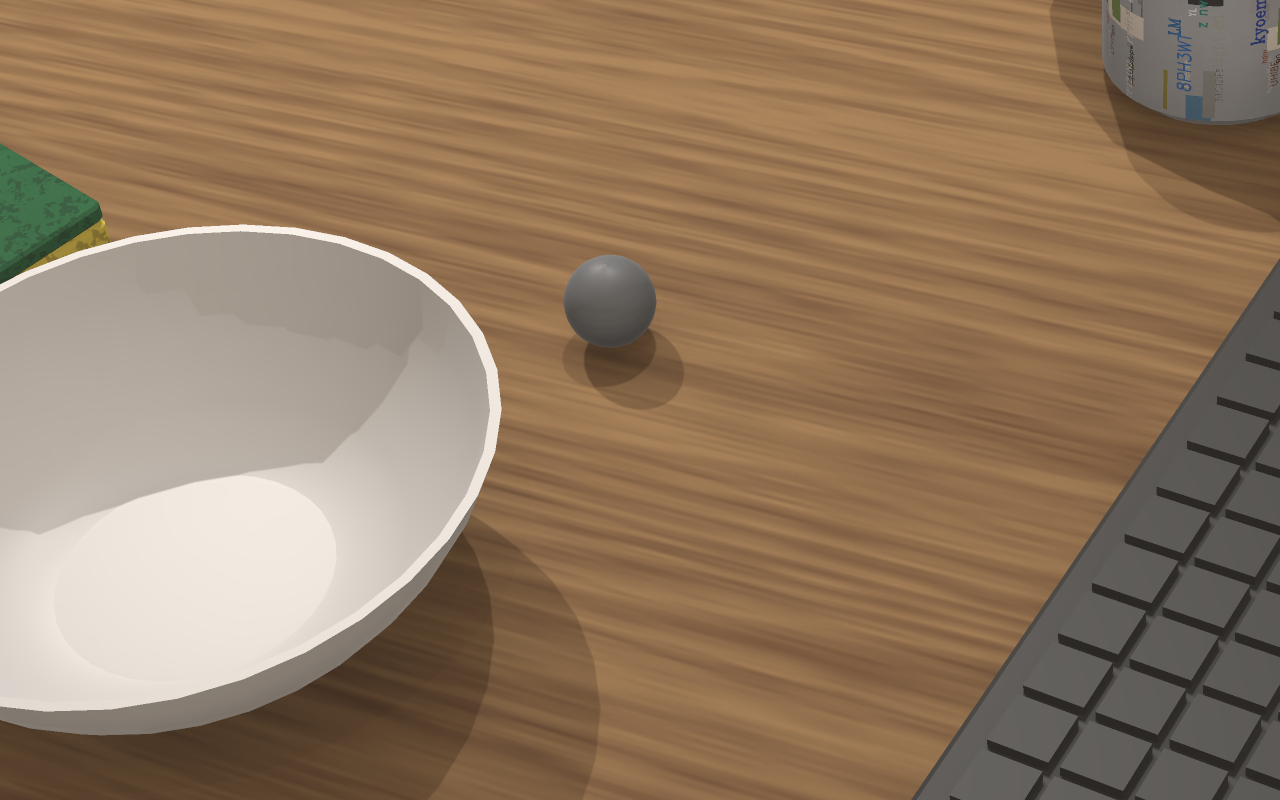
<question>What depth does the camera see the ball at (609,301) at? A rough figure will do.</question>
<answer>78 centimetres</answer>
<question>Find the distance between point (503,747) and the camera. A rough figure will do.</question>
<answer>69 centimetres</answer>
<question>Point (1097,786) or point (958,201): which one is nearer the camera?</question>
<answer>Point (1097,786)</answer>
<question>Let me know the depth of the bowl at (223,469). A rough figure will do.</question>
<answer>77 centimetres</answer>
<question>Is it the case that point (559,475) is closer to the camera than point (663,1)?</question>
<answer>Yes</answer>
